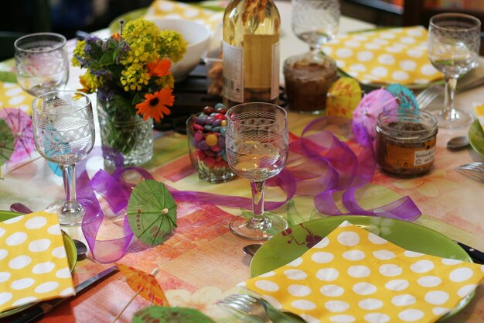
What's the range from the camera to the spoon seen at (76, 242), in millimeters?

Roughly 1128 mm.

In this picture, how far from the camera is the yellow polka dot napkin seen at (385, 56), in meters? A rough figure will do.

Roughly 1.57 m.

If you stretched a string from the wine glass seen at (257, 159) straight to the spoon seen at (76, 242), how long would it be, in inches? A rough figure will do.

Roughly 9 in.

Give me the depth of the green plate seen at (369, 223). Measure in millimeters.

Roughly 1134 mm.

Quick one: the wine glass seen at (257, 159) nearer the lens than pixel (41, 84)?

Yep.

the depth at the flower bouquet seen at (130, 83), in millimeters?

Roughly 1242 mm.

